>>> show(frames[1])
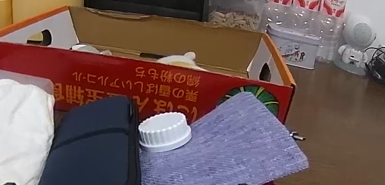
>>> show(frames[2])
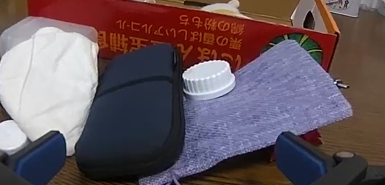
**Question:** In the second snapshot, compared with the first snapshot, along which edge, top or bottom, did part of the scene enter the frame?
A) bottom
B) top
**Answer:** A

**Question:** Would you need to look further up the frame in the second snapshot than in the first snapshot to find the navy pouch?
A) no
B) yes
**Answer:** B

